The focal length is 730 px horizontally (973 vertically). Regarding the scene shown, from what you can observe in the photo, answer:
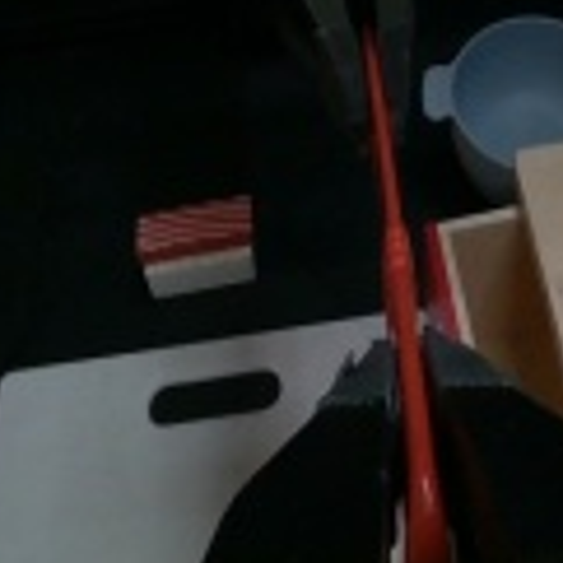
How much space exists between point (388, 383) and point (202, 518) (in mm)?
311

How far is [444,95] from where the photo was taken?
1.625 ft

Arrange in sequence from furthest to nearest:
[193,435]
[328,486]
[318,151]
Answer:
[318,151]
[193,435]
[328,486]

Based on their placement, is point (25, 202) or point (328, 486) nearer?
point (328, 486)

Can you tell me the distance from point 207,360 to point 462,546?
13.79 inches

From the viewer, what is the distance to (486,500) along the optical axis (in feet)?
0.273

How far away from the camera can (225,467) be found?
413 mm

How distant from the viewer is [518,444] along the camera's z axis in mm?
87

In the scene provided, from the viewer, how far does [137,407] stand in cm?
44.0

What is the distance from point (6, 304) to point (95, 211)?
7.3 centimetres

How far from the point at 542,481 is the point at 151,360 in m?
0.390

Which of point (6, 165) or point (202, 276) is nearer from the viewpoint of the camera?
point (202, 276)

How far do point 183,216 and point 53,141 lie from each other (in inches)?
5.51

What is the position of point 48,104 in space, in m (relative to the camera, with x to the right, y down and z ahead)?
(-0.174, -0.100, 0.577)

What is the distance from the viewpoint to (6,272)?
19.87 inches

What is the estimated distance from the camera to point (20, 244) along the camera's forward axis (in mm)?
515

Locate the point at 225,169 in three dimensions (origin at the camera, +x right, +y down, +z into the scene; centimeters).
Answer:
(-3.8, -5.9, 52.0)

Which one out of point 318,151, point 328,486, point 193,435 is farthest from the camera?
point 318,151

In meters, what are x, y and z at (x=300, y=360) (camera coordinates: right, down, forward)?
(0.012, 0.035, 0.438)

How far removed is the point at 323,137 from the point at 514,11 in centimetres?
17.9

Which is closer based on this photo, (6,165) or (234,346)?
(234,346)

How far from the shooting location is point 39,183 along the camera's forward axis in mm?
539

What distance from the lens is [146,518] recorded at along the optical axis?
40.7cm
